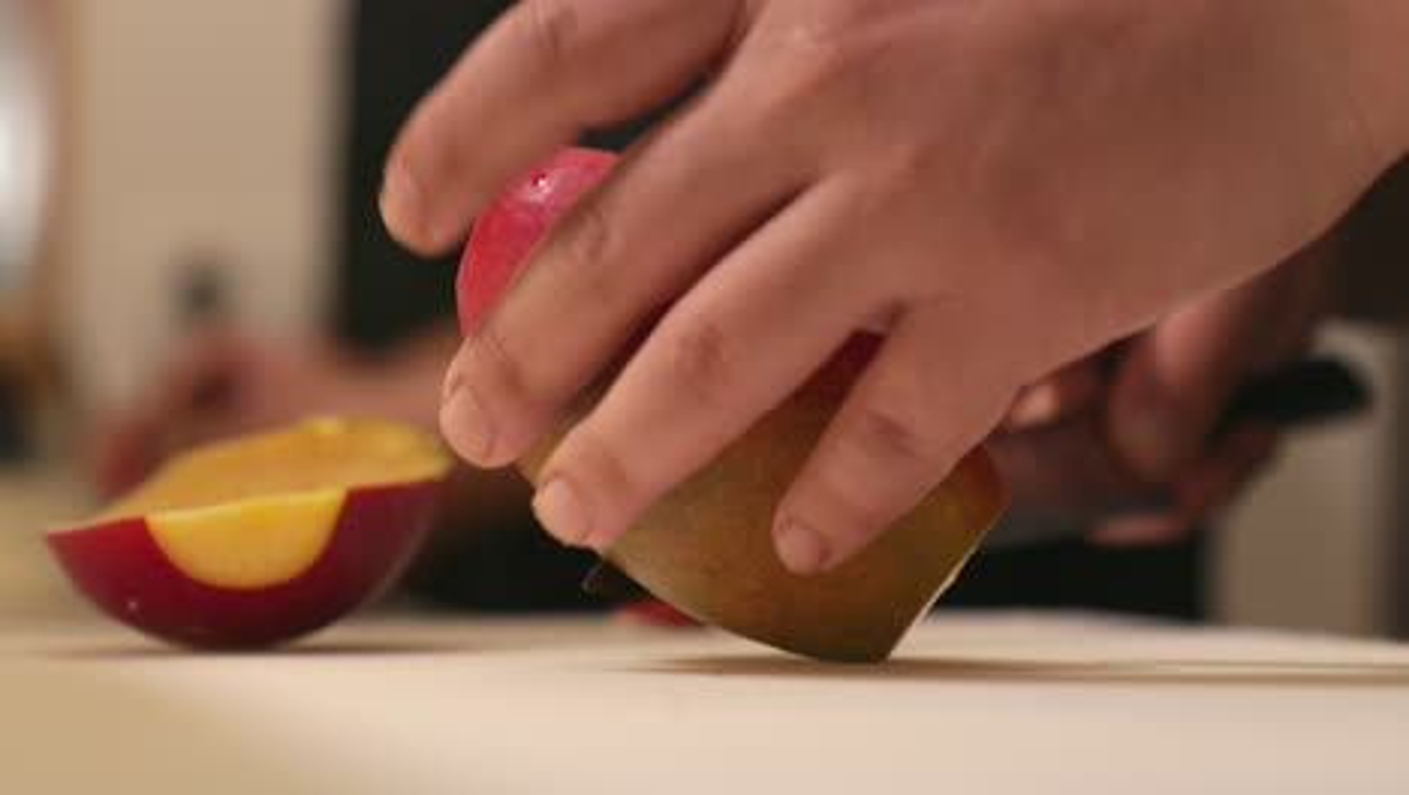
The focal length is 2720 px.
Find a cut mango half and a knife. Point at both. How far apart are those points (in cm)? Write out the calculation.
Cut mango half: pixel (260, 531), depth ≈ 63.2 cm
Knife: pixel (1106, 486), depth ≈ 80.9 cm
Offset in the image plane ≈ 22.3 cm
Depth offset = 80.9 - 63.2 = 17.7 cm
Straight-line distance = √(offset in the image plane² + depth offset²) = √(22.3² + 17.7²) = 28.5 cm
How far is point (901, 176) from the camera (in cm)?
52.1
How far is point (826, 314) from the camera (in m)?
0.529
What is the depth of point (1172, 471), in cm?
81.0
